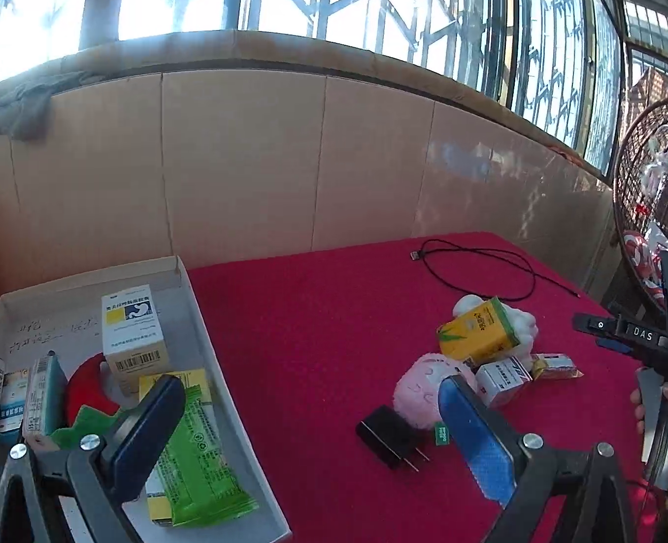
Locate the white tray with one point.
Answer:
(197, 298)

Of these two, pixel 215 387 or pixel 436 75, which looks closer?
pixel 215 387

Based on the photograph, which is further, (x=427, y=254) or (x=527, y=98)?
(x=527, y=98)

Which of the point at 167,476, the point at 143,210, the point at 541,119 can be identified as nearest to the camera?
the point at 167,476

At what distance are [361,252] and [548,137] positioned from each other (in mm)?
778

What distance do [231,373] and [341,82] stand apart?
0.363 m

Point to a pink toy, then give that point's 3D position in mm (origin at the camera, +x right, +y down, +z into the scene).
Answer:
[418, 388], at (63, 84, 205)

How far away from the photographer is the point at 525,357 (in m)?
0.257

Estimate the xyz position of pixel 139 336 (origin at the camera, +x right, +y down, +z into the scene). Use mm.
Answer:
(-144, 47, 189)

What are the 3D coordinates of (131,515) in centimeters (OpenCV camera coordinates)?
(-12.7, 15.6, 11.3)

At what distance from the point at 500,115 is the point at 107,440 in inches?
31.29

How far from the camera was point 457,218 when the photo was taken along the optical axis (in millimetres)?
581

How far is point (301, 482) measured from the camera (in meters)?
0.169

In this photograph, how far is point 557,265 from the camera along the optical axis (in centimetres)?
111.9

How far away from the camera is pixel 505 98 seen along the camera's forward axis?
0.614 meters

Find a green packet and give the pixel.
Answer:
(197, 466)

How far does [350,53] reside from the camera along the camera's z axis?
0.359 meters

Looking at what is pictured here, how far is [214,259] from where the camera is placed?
379mm

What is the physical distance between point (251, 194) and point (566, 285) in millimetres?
572

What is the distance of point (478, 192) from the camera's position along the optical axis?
576mm
